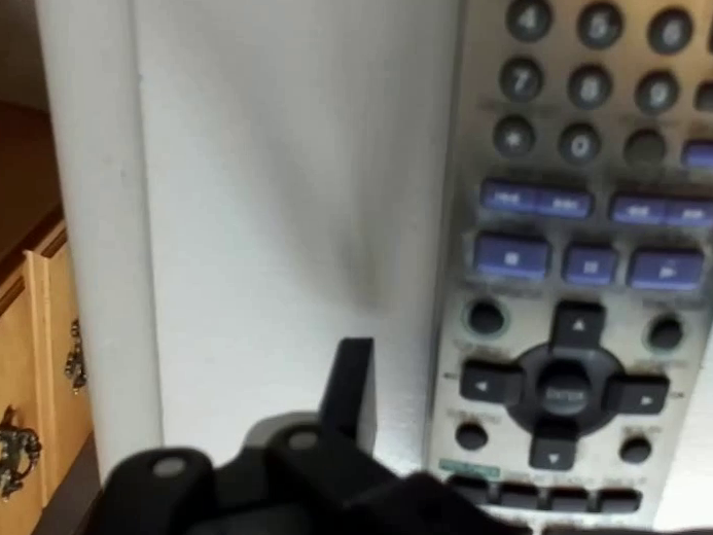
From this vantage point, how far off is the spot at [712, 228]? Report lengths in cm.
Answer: Depth: 12.4 cm.
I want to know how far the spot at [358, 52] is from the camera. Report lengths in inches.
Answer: It's roughly 5.0 in from the lens.
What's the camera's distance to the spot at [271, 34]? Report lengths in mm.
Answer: About 128 mm.
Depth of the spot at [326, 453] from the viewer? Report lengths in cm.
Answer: 11.4 cm from the camera.
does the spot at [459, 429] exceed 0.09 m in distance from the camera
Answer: yes
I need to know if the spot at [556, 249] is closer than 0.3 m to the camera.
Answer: yes
